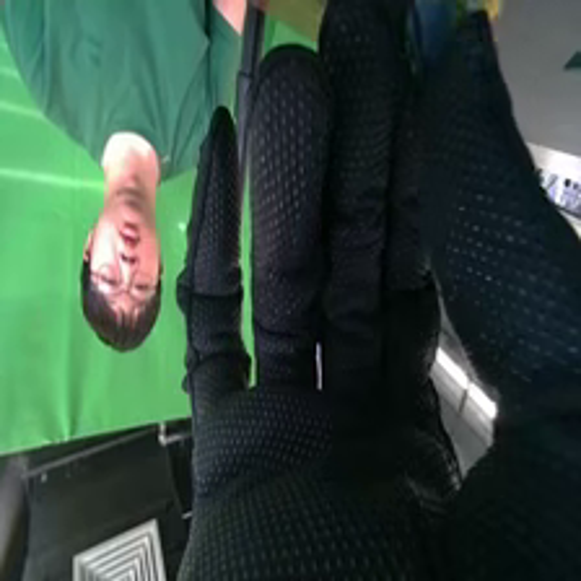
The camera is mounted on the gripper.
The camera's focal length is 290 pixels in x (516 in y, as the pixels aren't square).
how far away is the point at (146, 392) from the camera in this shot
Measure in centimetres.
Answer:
141 centimeters
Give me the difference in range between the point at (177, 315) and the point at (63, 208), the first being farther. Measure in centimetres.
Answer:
28 centimeters
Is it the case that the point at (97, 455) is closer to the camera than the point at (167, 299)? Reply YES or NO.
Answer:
NO
